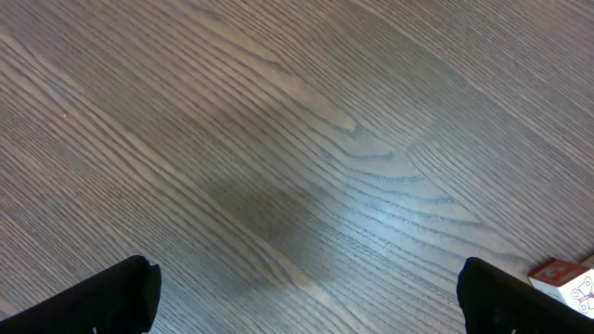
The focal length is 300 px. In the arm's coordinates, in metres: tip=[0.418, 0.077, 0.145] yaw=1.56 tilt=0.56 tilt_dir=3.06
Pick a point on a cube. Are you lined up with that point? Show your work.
Cube: pixel (561, 278)
Going straight down, the gripper lands at: (288, 227)
Gap right in the image ≈ 0.206 m
Gap up in the image ≈ -0.034 m
Image right, in the arm's axes = (cos(yaw), sin(yaw)) = (cos(1.56), sin(1.56)) = (0.011, 1.000)
Image up, in the arm's axes = (-sin(yaw), cos(yaw)) = (-1.000, 0.011)
Move = gap right * image right + gap up * image up = 0.206 * (0.011, 1.000) + (-0.034) * (-1.000, 0.011) = (0.036, 0.206) m
Goal = tip + move = (0.418, 0.077) + (0.036, 0.206) = (0.454, 0.283) m
Distance to move = sqrt(0.036^2 + 0.206^2) = 0.209 m
Lined up (within 0.02 m)? 0.209 >= 0.02, so no
